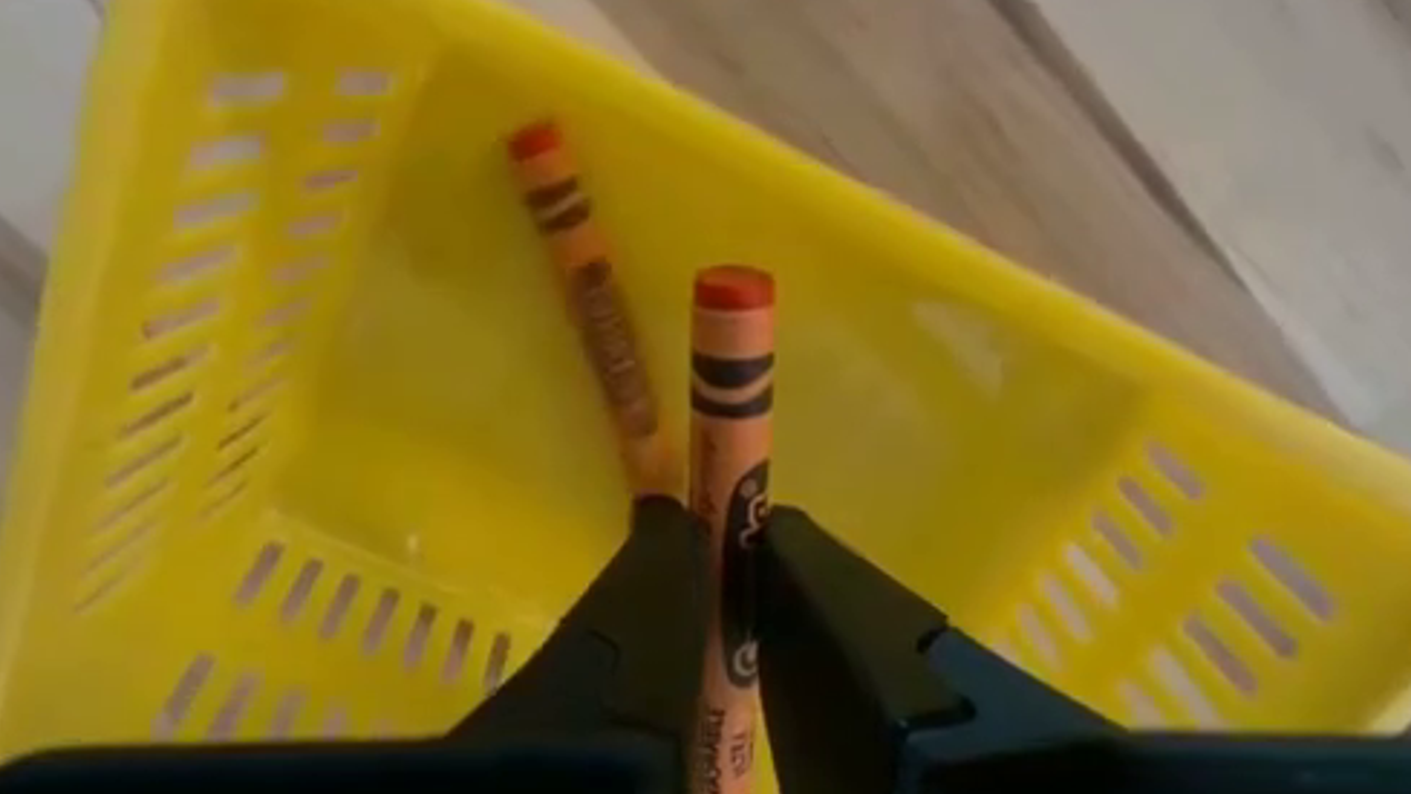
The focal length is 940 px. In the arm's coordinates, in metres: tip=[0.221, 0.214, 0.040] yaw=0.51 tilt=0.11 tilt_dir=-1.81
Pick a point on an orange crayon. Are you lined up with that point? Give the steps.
Orange crayon: at (722, 414)
Spot straight below the gripper: (740, 366)
Gap right in the picture ~ -0.003 m
Gap up in the picture ~ 0.020 m (measured parallel to the ground, though from here the point appears below the landing spot)
Picture right, in the arm's axes = (cos(yaw), sin(yaw)) = (cos(0.51), sin(0.51)) = (0.873, 0.488)
Picture up, in the arm's axes = (-sin(yaw), cos(yaw)) = (-0.488, 0.873)
Move = gap right * picture right + gap up * picture up = -0.003 * (0.873, 0.488) + 0.020 * (-0.488, 0.873) = (-0.012, 0.016) m
Goal = tip + move = (0.221, 0.214) + (-0.012, 0.016) = (0.209, 0.230) m
Distance to move = sqrt((-0.012)**2 + 0.016**2) = 0.02000 m
Lined up (within 0.02 m)? 0.02000 >= 0.02, so no
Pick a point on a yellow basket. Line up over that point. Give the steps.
Yellow basket: at (203, 359)
Spot straight below the gripper: (740, 366)
Gap right in the picture ~ -0.070 m
Gap up in the picture ~ 0.015 m
Picture right, in the arm's axes = (cos(yaw), sin(yaw)) = (cos(0.51), sin(0.51)) = (0.873, 0.488)
Picture up, in the arm's axes = (-sin(yaw), cos(yaw)) = (-0.488, 0.873)
Move = gap right * picture right + gap up * picture up = -0.070 * (0.873, 0.488) + 0.015 * (-0.488, 0.873) = (-0.068, -0.021) m
Goal = tip + move = (0.221, 0.214) + (-0.068, -0.021) = (0.153, 0.193) m
Distance to move = sqrt((-0.068)**2 + (-0.021)**2) = 0.071 m
Already lined up (within 0.02 m)? 0.071 >= 0.02, so no
